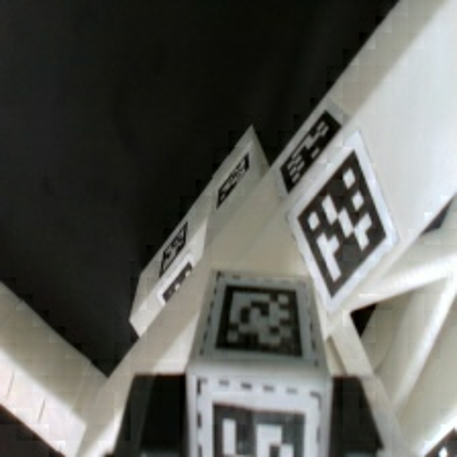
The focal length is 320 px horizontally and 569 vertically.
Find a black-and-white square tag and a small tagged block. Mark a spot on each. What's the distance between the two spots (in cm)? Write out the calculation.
Black-and-white square tag: pixel (341, 227), depth ≈ 10.4 cm
Small tagged block: pixel (260, 382), depth ≈ 6.7 cm
Offset across the image ≈ 3.5 cm
Depth offset = 10.4 − 6.7 = 3.7 cm
Distance = √(offset across the image² + depth offset²) = √(3.5² + 3.7²) = 5.1 cm
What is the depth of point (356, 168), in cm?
10.0
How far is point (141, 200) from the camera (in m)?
0.203
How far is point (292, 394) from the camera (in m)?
0.067
